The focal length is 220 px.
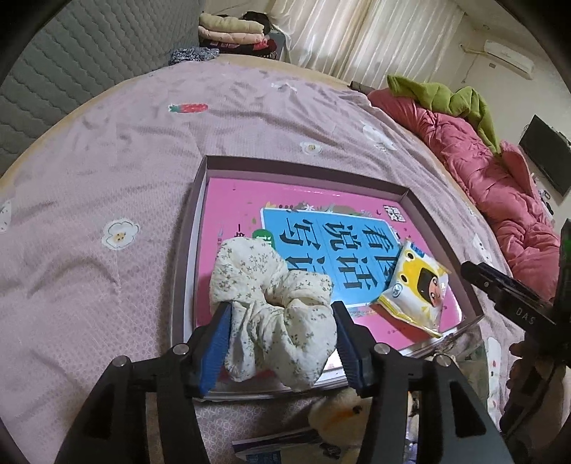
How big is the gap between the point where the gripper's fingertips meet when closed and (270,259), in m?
0.032

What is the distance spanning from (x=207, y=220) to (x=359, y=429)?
19.8 cm

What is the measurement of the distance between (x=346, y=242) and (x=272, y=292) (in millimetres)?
120

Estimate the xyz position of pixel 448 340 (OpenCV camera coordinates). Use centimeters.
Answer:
(13.3, 7.3, 12.9)

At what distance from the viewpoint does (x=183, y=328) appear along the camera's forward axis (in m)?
0.116

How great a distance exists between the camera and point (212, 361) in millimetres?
76

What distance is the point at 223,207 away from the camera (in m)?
0.210

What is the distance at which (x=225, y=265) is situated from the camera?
0.128 metres

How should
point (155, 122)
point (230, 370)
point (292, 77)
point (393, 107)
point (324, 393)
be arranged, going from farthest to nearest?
1. point (393, 107)
2. point (292, 77)
3. point (155, 122)
4. point (324, 393)
5. point (230, 370)

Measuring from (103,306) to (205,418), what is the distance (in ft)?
0.358

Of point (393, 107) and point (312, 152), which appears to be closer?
point (312, 152)

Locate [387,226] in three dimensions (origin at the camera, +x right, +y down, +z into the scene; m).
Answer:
(0.135, -0.030, 0.263)

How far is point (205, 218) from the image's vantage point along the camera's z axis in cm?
19.5

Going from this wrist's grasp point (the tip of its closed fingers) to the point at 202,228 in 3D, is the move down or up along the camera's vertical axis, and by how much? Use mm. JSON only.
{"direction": "up", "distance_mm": 53}

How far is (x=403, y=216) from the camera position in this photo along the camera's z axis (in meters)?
0.291

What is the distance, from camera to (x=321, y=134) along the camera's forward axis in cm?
34.5

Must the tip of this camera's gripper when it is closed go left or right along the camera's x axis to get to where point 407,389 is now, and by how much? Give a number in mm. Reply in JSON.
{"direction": "right", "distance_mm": 40}

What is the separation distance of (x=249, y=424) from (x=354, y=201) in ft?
0.895

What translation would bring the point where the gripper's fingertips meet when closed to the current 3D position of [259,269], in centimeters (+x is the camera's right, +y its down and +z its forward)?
(-1.4, -2.2, 0.5)

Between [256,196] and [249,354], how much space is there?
0.174m

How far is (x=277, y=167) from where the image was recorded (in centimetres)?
24.6

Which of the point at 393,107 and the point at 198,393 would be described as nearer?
the point at 198,393

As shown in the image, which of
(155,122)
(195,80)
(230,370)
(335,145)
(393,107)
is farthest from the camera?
(393,107)

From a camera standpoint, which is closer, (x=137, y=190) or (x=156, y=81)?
(x=137, y=190)

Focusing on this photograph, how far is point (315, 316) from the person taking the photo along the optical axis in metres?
0.095

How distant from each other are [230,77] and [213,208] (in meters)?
0.533

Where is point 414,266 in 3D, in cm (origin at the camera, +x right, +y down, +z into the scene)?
(14.2, 1.8, 20.6)
